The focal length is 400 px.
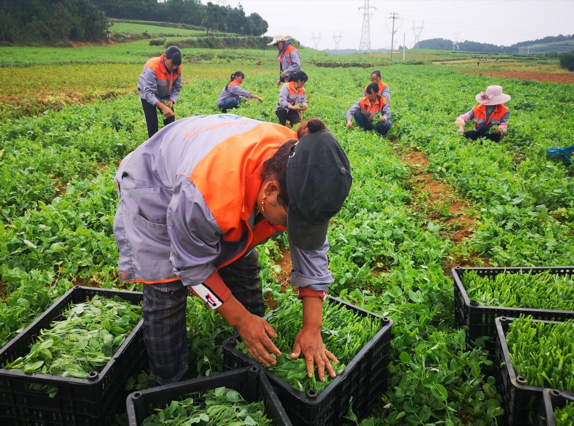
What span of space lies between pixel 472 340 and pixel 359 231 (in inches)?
68.3

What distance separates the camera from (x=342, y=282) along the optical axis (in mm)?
3271

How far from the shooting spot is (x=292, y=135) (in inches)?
79.4

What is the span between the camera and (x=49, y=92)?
13812 mm

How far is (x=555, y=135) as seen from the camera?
28.2ft

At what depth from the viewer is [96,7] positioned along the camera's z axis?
40.4 m

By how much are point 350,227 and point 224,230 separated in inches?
105

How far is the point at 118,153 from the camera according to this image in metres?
7.28

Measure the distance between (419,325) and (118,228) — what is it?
191 centimetres

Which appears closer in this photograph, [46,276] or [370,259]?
[46,276]

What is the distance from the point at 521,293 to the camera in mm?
2473

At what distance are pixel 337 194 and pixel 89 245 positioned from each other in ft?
9.85

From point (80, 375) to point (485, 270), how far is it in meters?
2.53

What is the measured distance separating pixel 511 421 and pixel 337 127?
8.04 m

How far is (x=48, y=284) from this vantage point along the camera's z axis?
3258mm

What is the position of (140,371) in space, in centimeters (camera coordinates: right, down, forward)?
(-84, 91, 232)

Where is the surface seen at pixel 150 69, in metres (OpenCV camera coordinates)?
(-2.33, -2.44, 6.87)

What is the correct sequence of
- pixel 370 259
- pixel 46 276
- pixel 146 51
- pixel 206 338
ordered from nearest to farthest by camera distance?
pixel 206 338
pixel 46 276
pixel 370 259
pixel 146 51

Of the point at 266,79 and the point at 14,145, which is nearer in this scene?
the point at 14,145

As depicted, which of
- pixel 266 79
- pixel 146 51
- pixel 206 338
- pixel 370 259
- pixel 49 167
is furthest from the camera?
pixel 146 51

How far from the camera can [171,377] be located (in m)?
2.15

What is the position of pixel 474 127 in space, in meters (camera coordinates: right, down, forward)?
(4.37, -1.99, 9.41)

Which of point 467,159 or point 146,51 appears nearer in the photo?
point 467,159
